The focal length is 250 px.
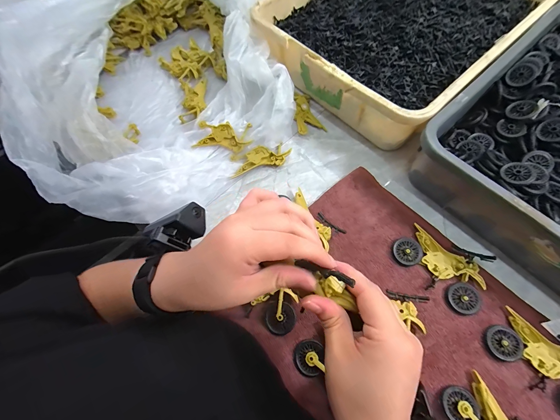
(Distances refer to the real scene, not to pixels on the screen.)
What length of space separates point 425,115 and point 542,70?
0.243 meters

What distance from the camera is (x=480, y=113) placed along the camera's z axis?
0.398 metres

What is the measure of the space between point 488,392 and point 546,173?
0.285 m

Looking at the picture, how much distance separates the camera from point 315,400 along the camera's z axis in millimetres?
286

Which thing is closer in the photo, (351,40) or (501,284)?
(501,284)

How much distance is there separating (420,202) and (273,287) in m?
0.304

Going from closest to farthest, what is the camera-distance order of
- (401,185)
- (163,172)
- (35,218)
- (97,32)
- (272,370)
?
(272,370) → (163,172) → (401,185) → (97,32) → (35,218)

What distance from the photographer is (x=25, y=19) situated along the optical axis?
0.366 meters

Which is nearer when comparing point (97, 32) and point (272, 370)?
point (272, 370)

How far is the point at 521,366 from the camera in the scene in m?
0.295

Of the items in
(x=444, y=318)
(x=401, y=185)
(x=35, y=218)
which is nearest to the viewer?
(x=444, y=318)

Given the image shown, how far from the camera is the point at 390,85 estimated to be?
0.425 meters

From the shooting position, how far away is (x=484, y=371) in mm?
295

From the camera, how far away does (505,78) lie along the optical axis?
16.31 inches

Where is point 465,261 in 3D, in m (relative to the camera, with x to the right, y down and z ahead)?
(0.243, 0.068, 0.333)

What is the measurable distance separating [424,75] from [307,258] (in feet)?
1.378

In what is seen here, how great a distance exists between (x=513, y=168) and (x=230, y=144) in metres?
0.413

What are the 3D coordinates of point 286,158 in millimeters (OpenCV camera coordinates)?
(11, -87, 427)

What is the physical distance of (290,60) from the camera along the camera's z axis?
437 mm

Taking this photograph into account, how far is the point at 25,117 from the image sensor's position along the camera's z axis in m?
0.381

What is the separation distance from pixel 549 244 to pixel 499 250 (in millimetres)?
62

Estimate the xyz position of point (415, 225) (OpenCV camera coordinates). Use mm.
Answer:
(191, 21, 359)

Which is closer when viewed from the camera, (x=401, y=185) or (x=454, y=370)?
(x=454, y=370)
